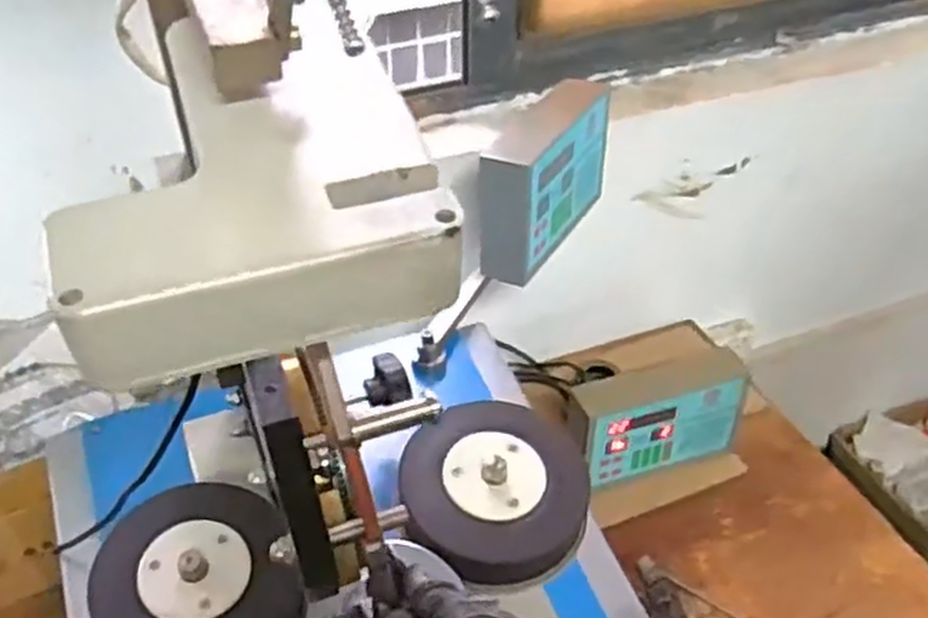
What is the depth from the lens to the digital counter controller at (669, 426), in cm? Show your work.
Edge pixels: (571, 432), (750, 381)
Physical span across the view ≈ 23.8 cm
Span in pixels = √((750 - 571)² + (432 - 381)²) = 186 px
Focal length ≈ 840 px
Depth = focal length · physical span / span in pixels = 840 · 23.8 / 186 = 107.5 cm
